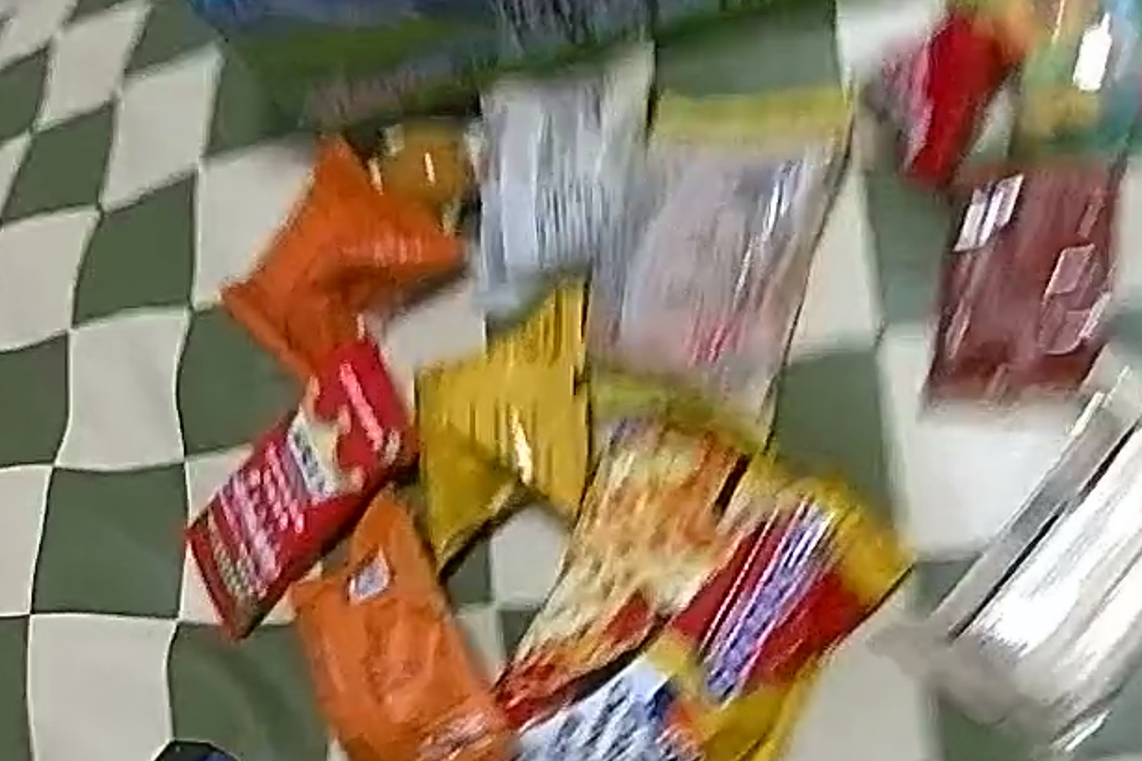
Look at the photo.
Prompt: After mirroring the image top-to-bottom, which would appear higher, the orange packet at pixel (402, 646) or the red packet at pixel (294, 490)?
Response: the orange packet

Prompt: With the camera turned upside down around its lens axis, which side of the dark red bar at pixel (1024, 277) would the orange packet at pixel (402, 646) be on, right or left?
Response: right

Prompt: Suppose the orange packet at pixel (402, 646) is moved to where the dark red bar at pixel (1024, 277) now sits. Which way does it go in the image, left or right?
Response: right

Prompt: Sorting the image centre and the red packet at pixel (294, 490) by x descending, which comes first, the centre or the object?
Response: the centre

